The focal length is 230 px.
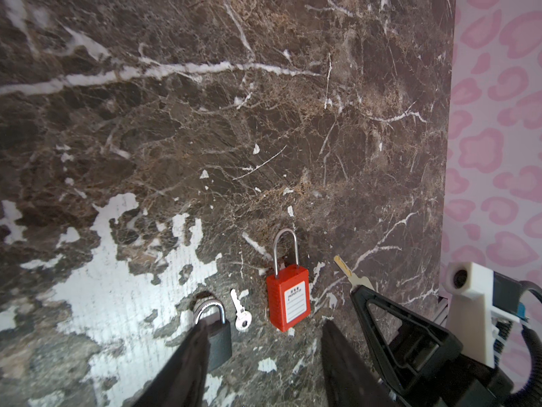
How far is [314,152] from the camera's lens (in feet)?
0.808

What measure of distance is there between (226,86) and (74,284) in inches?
6.27

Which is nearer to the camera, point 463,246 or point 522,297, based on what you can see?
point 522,297

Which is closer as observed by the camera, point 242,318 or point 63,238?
point 63,238

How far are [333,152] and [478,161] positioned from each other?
48.5 cm

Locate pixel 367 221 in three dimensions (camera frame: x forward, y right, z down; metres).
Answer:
(0.325, 0.135, 0.024)

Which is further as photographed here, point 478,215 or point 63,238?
point 478,215

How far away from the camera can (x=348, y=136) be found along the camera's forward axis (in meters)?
0.283

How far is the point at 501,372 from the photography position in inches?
6.71

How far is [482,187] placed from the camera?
1.759 ft

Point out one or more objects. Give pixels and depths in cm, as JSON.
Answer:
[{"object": "small key", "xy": [241, 315], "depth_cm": 20.2}, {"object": "black padlock", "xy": [220, 341], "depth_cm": 17.8}]

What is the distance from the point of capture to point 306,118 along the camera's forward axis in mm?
235

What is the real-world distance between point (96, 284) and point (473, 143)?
72.1 cm

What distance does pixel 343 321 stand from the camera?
0.307m

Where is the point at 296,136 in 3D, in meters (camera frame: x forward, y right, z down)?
(0.228, 0.025, -0.062)

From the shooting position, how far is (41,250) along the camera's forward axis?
0.118 m

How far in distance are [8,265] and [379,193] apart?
1.224 ft

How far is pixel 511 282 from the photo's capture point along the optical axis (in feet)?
0.706
